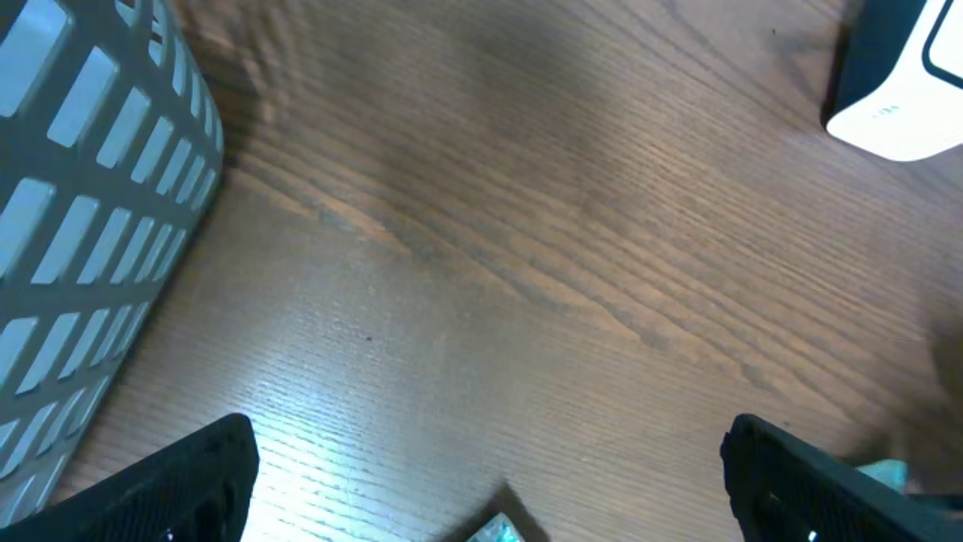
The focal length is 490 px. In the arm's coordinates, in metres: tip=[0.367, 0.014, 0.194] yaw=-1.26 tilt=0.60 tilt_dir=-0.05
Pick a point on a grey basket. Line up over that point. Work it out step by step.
Grey basket: at (112, 136)
Going straight down, the gripper lands at: (402, 358)
Offset right in the picture ≈ -0.093 m
Offset up in the picture ≈ 0.074 m
Picture right, in the arm's axes = (cos(yaw), sin(yaw)) = (cos(-1.26), sin(-1.26)) = (0.306, -0.952)
Picture up, in the arm's axes = (-sin(yaw), cos(yaw)) = (0.952, 0.306)
Move = offset right * picture right + offset up * picture up = -0.093 * (0.306, -0.952) + 0.074 * (0.952, 0.306) = (0.042, 0.111) m
New position = tip + move = (0.367, 0.014) + (0.042, 0.111) = (0.409, 0.125) m
Length of the move = sqrt(0.042^2 + 0.111^2) = 0.119 m
Already lined up (within 0.02 m)? 0.119 >= 0.02, so no
